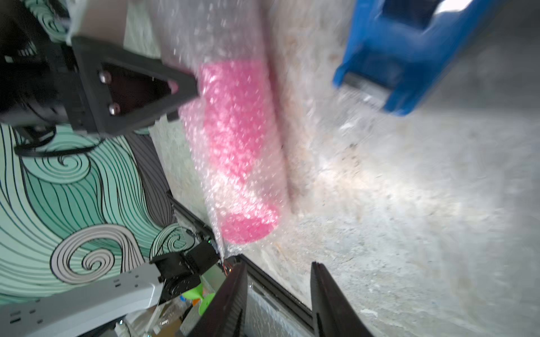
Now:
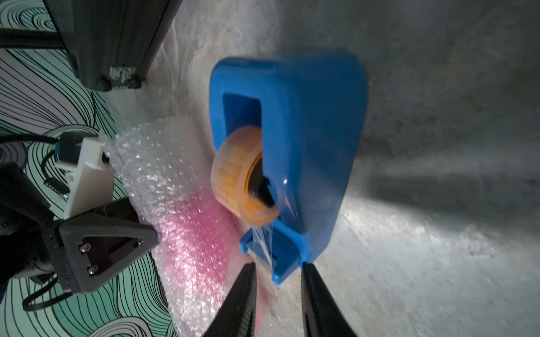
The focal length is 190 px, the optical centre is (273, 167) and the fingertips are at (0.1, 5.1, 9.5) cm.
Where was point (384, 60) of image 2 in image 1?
out of view
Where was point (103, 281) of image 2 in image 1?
[127, 128]
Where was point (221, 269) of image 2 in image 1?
[261, 144]
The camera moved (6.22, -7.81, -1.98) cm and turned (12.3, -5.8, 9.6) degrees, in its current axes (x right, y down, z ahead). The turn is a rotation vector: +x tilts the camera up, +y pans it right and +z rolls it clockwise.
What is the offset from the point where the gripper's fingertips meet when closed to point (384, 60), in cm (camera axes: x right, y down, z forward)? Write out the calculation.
Match in image 1: out of view, so can't triangulate
Depth by eye ≈ 7.9 cm
Right of the camera ≈ 4.6 cm
Down from the camera ≈ -4.1 cm
From the fingertips = (right, down, depth) - fingertips = (4.6, -4.1, 7.9) - (0.1, 5.1, 9.5) = (4.5, -9.2, -1.6) cm
Is that point where the fingertips would close? no
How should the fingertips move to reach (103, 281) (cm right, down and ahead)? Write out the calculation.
Match in image 1: (127, 128)
Lens distortion: small, but non-square pixels can throw off triangulation
Depth by eye ≈ 19.7 cm
Right of the camera ≈ -17.7 cm
Down from the camera ≈ 11.2 cm
From the fingertips = (right, down, depth) - fingertips = (-17.7, 11.2, 19.7) - (0.1, 5.1, 9.5) = (-17.8, 6.1, 10.2) cm
Is that point where the fingertips would close? no
